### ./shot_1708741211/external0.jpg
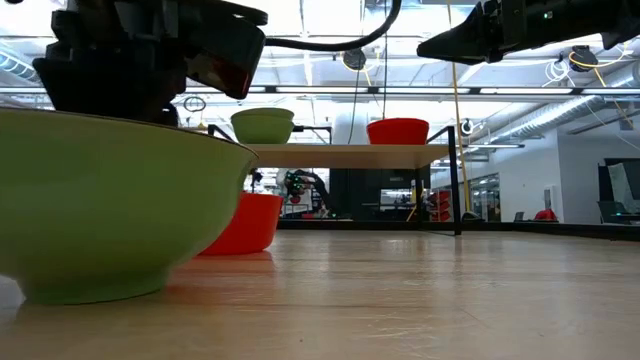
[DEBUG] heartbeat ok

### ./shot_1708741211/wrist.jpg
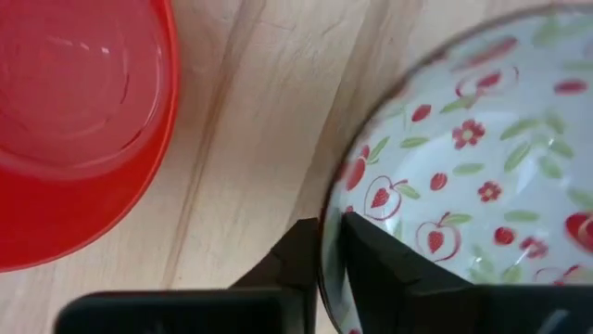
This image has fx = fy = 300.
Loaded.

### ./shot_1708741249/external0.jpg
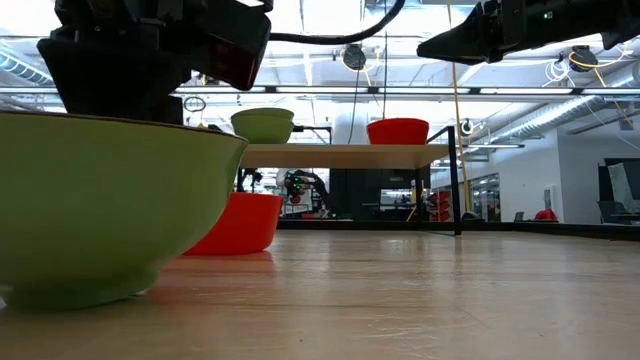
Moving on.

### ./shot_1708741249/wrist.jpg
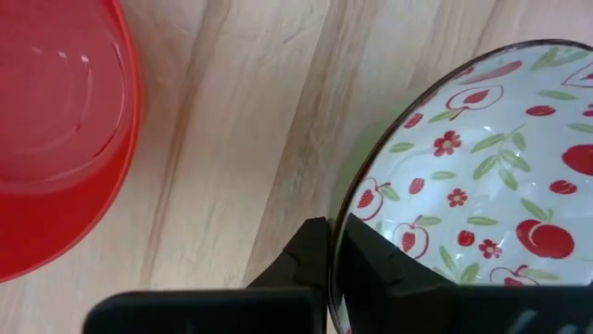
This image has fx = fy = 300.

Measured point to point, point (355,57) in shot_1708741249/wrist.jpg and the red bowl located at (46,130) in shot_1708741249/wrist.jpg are 4.8 inches apart.
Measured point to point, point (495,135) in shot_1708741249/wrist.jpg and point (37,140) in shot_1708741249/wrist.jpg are 6.8 inches apart.
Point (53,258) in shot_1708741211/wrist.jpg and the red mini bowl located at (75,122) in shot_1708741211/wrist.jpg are 2.1 inches apart.
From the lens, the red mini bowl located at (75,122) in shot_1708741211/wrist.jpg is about 4.6 inches away.
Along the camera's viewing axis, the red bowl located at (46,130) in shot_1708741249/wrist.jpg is 4.4 inches out.
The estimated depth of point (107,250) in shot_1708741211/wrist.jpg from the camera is 5.3 inches.
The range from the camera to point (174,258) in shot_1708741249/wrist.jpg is 5.4 inches.
